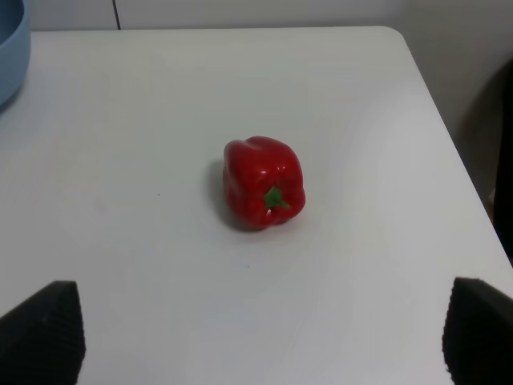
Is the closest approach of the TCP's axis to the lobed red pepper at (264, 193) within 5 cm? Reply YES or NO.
NO

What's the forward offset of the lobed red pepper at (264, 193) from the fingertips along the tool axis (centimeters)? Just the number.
29.0

